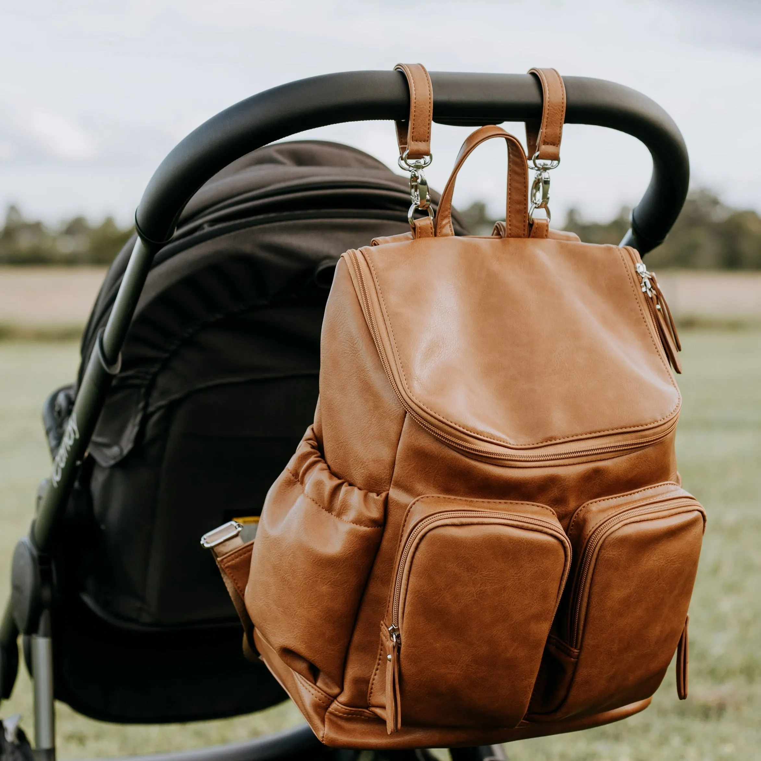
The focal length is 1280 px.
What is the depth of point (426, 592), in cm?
88.8
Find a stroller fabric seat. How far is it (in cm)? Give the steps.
Pixel: (201, 428)
Edges: (105, 716), (310, 141)
Span in pixels = √((310 − 105)² + (716 − 141)²) = 610 px
True span ≈ 57.7 cm
Depth = focal length × true span ÷ span in pixels = 1280 × 57.7 ÷ 610 = 121.1 cm
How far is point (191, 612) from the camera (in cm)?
124.5
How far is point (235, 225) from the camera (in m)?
1.127
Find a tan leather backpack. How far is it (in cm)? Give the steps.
Pixel: (480, 485)
Edges: (435, 746), (548, 70)
Span in pixels = √((548 − 435)² + (746 − 70)²) = 685 px
True span ≈ 49.9 cm
Depth = focal length × true span ÷ span in pixels = 1280 × 49.9 ÷ 685 = 93.2 cm
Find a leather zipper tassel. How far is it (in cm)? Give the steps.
Pixel: (660, 316)
Edges: (641, 262), (680, 372)
Span in pixels = √((680 − 641)² + (372 − 262)²) = 117 px
True span ≈ 9.3 cm
Depth = focal length × true span ÷ span in pixels = 1280 × 9.3 ÷ 117 = 101.7 cm
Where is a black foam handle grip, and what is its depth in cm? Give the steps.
Pixel: (393, 106)
Edges: (161, 163), (675, 128)
Span in pixels = √((675 − 161)² + (163 − 128)²) = 515 px
True span ≈ 37.8 cm
Depth = focal length × true span ÷ span in pixels = 1280 × 37.8 ÷ 515 = 93.9 cm
